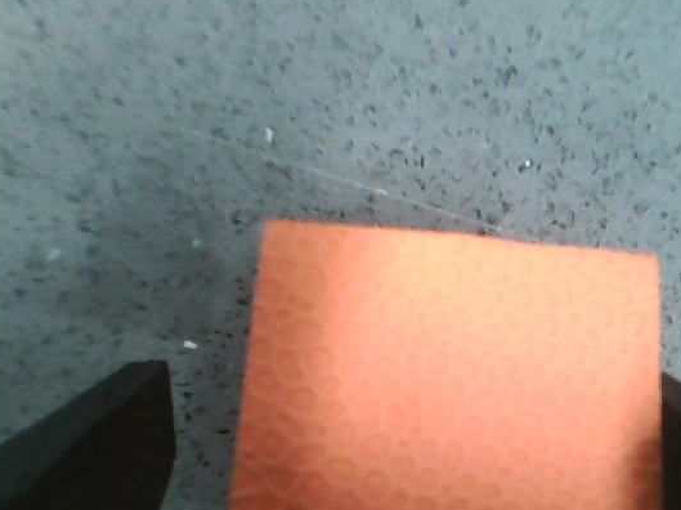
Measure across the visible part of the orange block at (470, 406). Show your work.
Actual size ≈ 5.9 cm
Edges: (242, 406), (659, 406)
Size in the image = 659 - 242 = 417 px
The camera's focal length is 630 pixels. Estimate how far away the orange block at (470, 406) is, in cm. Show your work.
Distance from the camera = focal length * actual size / size in the image = 630 * 5.9 / 417 = 8.9 cm
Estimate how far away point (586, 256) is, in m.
0.095
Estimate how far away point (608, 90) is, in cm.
17.0
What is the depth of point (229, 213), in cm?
15.7
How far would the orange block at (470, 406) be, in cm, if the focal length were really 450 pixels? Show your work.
Distance from the camera = focal length * actual size / size in the image = 450 * 5.9 / 417 = 6.4 cm
